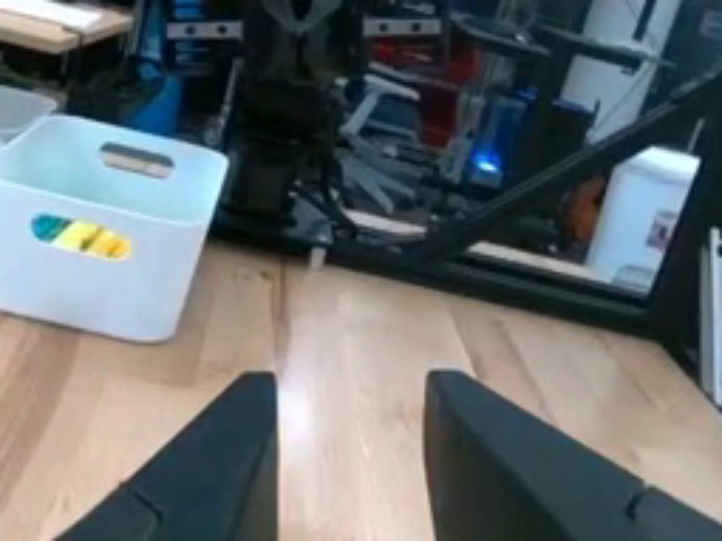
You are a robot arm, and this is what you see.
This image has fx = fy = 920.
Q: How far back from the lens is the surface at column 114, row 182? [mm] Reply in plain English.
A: The camera is separated from the surface at column 114, row 182 by 680 mm.
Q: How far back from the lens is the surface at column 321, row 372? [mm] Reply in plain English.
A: The camera is separated from the surface at column 321, row 372 by 573 mm.
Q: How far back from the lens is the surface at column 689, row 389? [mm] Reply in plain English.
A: The camera is separated from the surface at column 689, row 389 by 723 mm.
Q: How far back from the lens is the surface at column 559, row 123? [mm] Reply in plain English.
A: The camera is separated from the surface at column 559, row 123 by 4199 mm.
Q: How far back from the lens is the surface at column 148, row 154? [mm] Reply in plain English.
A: The camera is separated from the surface at column 148, row 154 by 680 mm.
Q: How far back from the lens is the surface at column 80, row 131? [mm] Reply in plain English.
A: The camera is separated from the surface at column 80, row 131 by 669 mm.
